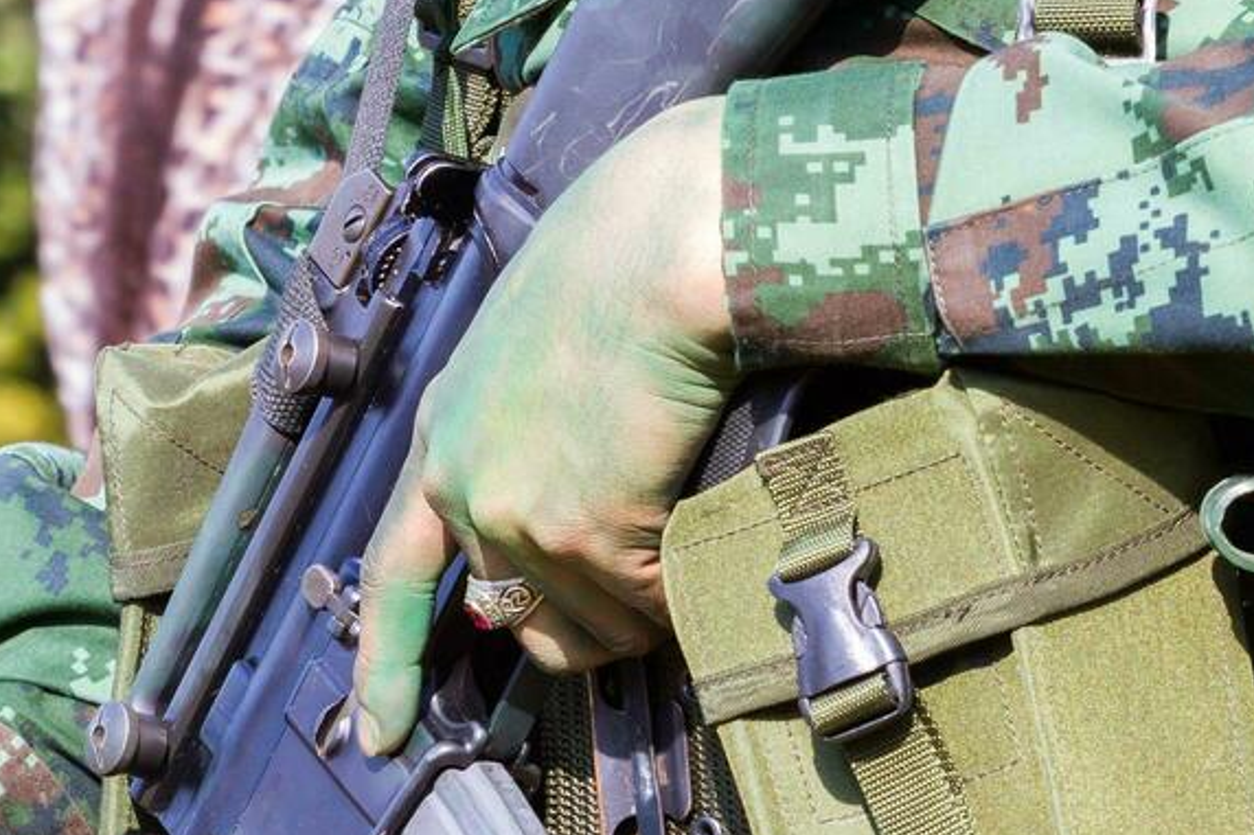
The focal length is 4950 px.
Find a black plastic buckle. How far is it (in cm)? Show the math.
Pixel: (845, 638)
Opposite edges: (825, 568), (873, 735)
Size in the image = sqrt((873 - 825)^2 + (735 - 568)^2) = 174 px
Real size ≈ 4.5 cm
Distance from the camera = focal length * real size / size in the image = 4950 * 4.5 / 174 = 128.0 cm
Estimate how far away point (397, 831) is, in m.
1.419
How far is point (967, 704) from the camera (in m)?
1.282
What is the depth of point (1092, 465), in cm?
128.7
